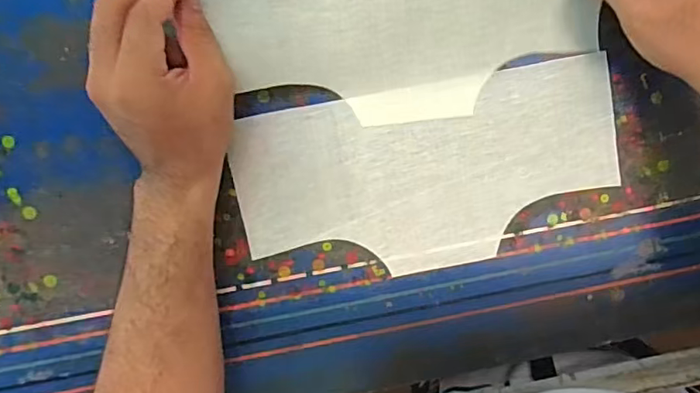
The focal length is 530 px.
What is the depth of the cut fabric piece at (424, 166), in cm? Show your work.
Edge pixels: (239, 210), (616, 139)
Actual size ≈ 31.3 cm
Size in pixels = √((616 − 239)² + (210 − 139)²) = 384 px
Depth = focal length × actual size ÷ size in pixels = 530 × 31.3 ÷ 384 = 43.2 cm
